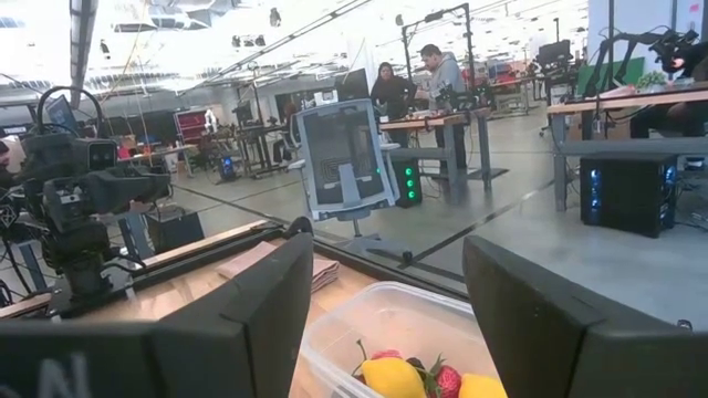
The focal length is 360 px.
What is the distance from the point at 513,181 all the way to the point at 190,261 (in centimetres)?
372.1

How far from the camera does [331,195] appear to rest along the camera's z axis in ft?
7.459

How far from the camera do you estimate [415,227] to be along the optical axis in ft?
9.968

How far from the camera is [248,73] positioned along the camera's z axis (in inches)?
189.03

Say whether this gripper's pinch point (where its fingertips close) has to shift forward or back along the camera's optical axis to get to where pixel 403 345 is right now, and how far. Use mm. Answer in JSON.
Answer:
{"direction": "forward", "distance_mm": 251}

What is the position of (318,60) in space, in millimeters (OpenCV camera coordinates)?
(-478, -1883, 4895)

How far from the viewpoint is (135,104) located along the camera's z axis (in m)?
4.473

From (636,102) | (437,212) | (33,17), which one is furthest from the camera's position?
(33,17)

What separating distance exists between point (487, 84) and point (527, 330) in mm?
5033

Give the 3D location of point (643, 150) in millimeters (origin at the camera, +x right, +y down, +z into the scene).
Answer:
(1844, -300, 2258)

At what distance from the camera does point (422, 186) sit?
3919 mm

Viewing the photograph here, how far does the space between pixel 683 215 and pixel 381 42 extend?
369.1 cm

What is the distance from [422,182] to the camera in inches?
155.54

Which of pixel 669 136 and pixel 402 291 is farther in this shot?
pixel 669 136

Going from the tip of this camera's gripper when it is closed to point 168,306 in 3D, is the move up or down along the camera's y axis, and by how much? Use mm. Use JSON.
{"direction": "down", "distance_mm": 154}

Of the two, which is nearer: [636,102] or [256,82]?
[636,102]

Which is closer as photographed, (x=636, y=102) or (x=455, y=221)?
(x=636, y=102)

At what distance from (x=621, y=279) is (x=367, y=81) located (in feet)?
12.460

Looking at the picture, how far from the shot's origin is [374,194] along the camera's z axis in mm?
2305

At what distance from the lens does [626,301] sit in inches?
66.35

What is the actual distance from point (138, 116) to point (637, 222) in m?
5.181

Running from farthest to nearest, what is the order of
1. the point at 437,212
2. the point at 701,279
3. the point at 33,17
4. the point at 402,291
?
the point at 33,17 > the point at 437,212 > the point at 701,279 > the point at 402,291

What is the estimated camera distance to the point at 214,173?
4910 millimetres

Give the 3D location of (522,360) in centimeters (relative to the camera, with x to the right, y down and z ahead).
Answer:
(3.5, 3.4, 7.4)

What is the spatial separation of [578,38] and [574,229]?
124.71 inches

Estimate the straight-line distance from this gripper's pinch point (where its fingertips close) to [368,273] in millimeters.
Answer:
466

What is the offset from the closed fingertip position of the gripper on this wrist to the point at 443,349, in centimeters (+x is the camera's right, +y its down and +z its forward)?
(7.4, 12.3, 22.6)
